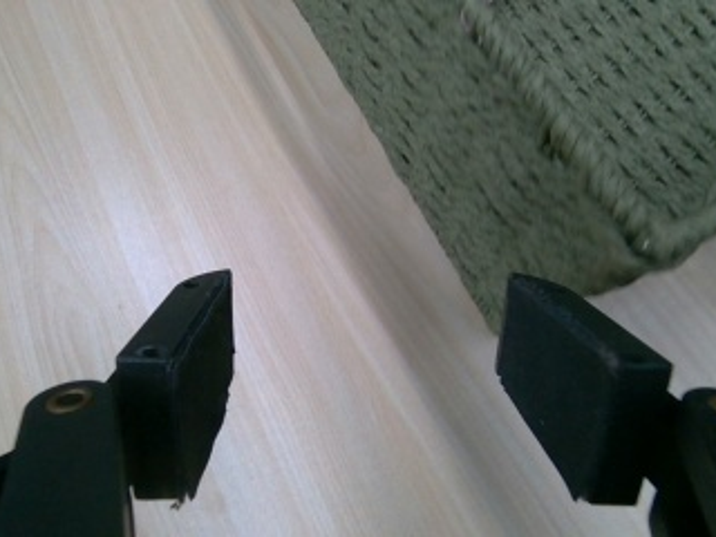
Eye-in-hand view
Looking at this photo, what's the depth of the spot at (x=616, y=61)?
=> The camera is 23.8 cm from the spot at (x=616, y=61).
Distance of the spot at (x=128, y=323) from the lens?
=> I'd estimate 22.2 cm.
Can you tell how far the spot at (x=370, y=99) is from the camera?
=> I'd estimate 22.8 cm.
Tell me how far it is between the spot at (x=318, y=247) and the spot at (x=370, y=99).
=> It's about 7.3 cm.
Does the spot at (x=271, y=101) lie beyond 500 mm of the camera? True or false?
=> False.
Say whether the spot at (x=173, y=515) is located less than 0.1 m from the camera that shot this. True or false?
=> False.
